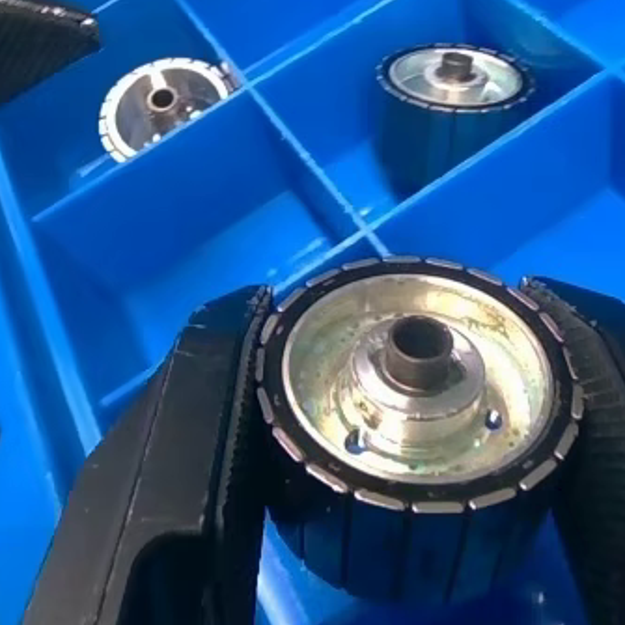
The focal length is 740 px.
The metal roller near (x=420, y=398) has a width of 3 centimeters.
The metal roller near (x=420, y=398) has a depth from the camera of 8 centimeters.
